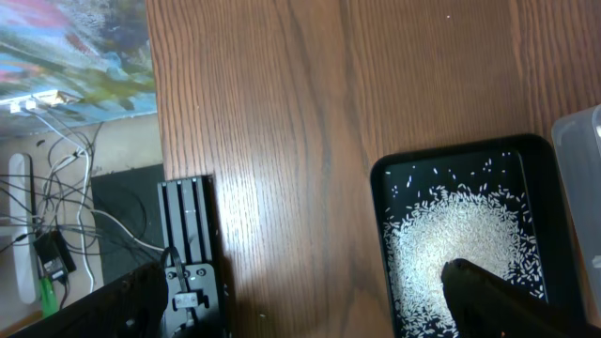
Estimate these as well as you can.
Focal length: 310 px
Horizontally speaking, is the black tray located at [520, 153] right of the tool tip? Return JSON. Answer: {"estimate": true}
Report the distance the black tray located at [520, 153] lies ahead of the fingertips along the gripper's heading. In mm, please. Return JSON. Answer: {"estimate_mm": 241}
